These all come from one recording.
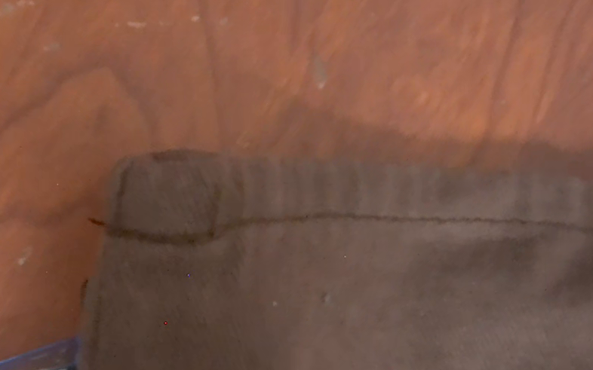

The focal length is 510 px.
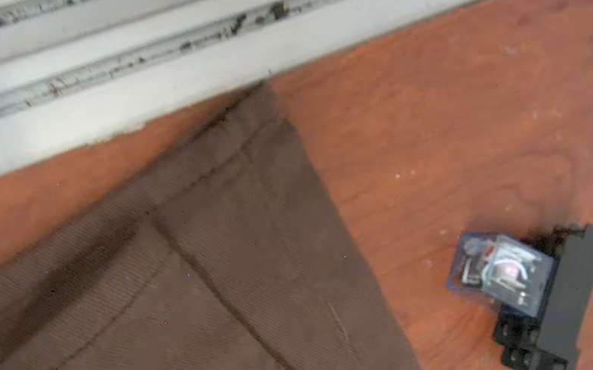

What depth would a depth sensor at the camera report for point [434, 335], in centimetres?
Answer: Around 26.4 cm.
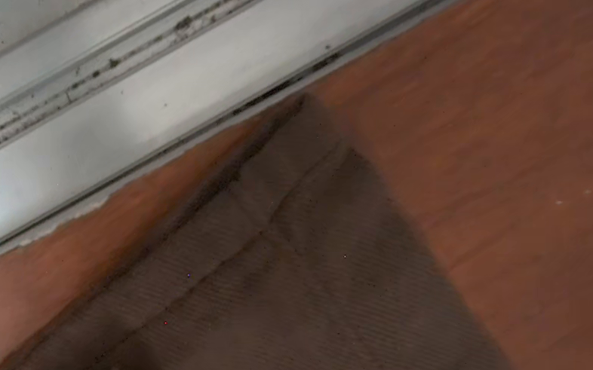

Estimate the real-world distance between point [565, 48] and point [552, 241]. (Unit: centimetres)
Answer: That's roughly 4.8 cm.
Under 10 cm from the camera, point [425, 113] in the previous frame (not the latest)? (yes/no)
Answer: no
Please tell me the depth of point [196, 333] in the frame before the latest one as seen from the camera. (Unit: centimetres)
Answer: Roughly 19.7 cm from the viewpoint.
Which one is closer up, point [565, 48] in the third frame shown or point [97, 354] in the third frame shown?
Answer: point [97, 354] in the third frame shown
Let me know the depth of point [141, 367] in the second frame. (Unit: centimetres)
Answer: Around 18.4 cm.
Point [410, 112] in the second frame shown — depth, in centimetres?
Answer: Looks like 26.3 cm.
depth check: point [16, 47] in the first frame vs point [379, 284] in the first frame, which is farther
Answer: Looks like point [379, 284] in the first frame.
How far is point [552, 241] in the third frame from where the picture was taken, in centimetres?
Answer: Roughly 16.5 cm from the viewpoint.
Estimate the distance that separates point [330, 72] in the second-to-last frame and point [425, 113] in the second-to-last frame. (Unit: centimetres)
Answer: Best guess: 5.3 cm.
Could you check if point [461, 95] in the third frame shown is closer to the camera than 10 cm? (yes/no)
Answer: no
